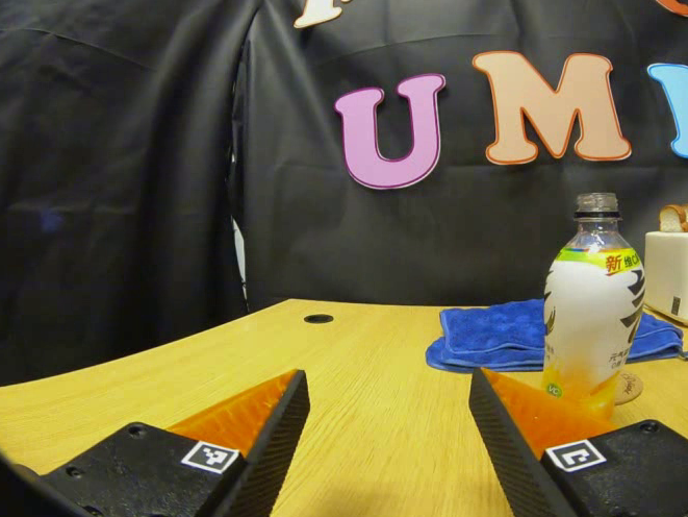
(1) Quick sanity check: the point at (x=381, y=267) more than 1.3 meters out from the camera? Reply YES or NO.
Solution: NO.
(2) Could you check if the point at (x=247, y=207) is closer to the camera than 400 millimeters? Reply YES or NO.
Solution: NO.
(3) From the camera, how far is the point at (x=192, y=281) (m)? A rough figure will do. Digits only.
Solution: 0.73
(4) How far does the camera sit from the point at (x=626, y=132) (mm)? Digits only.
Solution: 525
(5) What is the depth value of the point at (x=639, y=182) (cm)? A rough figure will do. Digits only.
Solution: 54
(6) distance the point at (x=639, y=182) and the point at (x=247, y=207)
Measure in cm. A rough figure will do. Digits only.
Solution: 98
